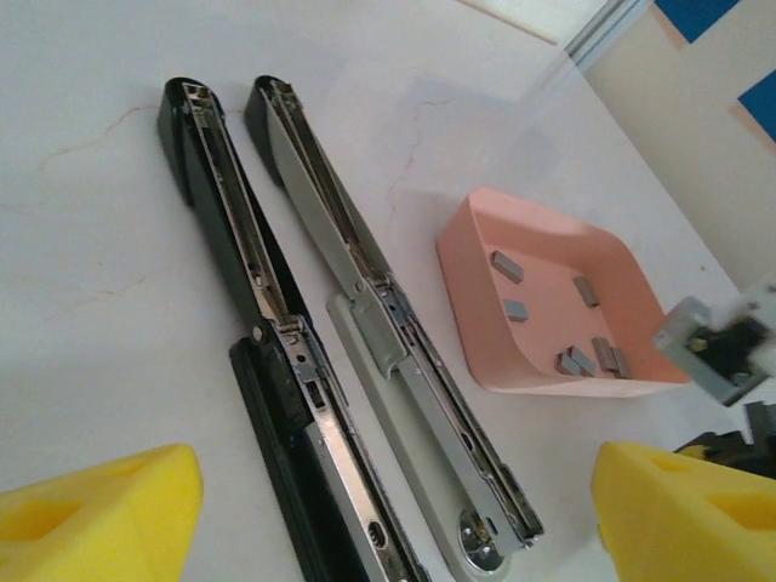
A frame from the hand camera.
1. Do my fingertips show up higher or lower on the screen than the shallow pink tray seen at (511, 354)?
lower
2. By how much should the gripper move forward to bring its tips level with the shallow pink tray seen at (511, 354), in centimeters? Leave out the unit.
13.9
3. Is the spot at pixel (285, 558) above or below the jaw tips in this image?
below
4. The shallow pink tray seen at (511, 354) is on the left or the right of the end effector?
right
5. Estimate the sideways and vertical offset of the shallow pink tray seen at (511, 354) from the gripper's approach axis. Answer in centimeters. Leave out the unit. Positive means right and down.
[6.1, 6.5]
